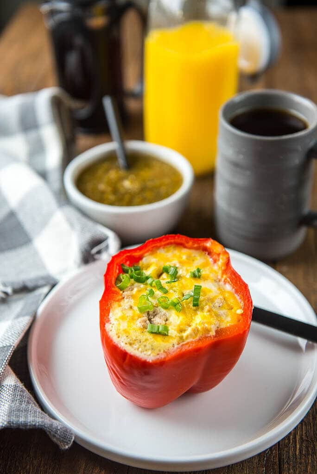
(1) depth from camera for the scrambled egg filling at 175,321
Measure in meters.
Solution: About 0.460 m.
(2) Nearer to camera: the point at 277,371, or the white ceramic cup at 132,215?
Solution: The point at 277,371 is closer to the camera.
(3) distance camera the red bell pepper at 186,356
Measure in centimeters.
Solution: Roughly 45.0 cm.
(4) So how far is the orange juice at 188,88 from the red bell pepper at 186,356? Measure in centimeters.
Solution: My estimate is 28.4 cm.
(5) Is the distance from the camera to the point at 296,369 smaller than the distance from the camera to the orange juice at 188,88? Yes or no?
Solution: Yes.
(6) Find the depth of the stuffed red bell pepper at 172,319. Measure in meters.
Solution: That's 0.462 m.
